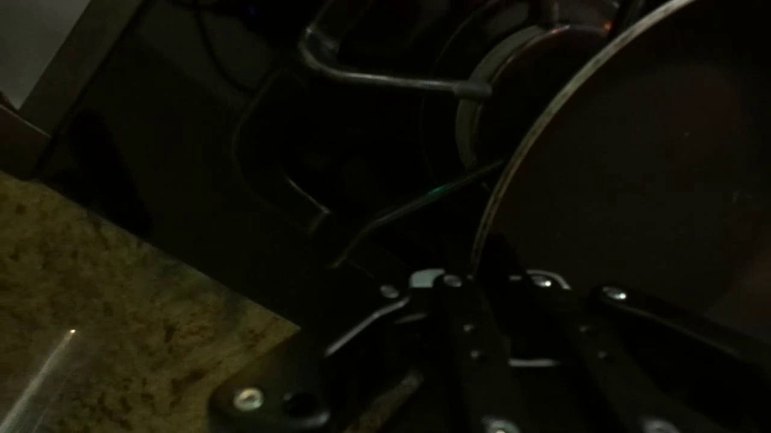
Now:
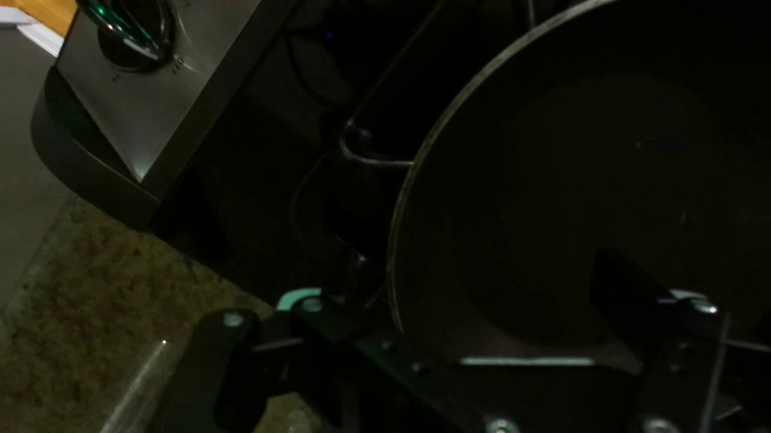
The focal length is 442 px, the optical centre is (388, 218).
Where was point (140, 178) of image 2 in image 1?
[16, 104]
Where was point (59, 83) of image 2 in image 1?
out of view
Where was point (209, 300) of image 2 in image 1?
[126, 270]
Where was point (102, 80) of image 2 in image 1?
out of view
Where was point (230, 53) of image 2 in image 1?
out of view
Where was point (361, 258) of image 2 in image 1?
[325, 211]
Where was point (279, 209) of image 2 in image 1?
[215, 152]
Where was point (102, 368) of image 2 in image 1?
out of view
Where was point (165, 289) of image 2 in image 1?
[65, 258]
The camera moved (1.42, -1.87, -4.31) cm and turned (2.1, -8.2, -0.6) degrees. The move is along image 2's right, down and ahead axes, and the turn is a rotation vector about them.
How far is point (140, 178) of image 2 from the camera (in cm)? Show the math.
Match in image 1: (16, 104)
Lens distortion: small
Corrected for the turn = (16, 104) rotated by (-2.1, 8.2, 0.6) degrees = (116, 128)
Shift in y = 128 − 178 = -50 px
Pixels from centre = 128 − 218 = -90 px
Depth = (focal length × move down − pixels from centre × move ahead) / shift = (442 × (-1.87) − (-90) × (-4.31)) / (-50) = (-826.54 − 387.9) / (-50) = -1214.44 / (-50) = 24.3 cm
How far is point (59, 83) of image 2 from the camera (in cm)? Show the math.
Match in image 1: out of view, so can't triangulate
Depth ≈ 25.1 cm
